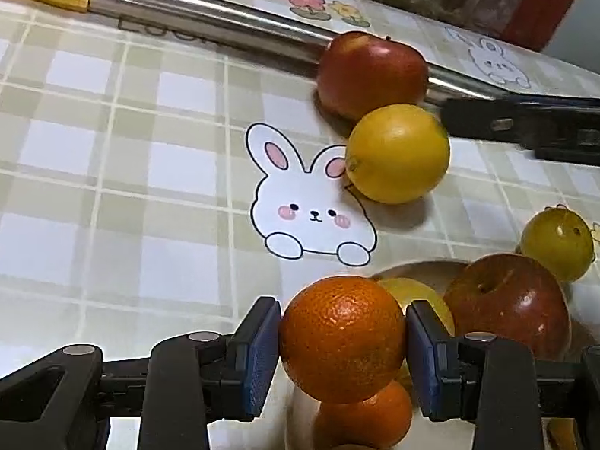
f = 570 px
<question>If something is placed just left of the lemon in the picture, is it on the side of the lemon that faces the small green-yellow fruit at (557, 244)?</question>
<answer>no</answer>
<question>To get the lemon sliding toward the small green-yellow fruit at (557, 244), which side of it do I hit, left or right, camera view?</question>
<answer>left</answer>
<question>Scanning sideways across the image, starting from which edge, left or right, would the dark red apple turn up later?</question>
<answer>left</answer>
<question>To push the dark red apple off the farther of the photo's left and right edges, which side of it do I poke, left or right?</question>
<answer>right</answer>
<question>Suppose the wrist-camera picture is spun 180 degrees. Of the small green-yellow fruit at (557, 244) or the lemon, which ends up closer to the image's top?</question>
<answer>the small green-yellow fruit</answer>
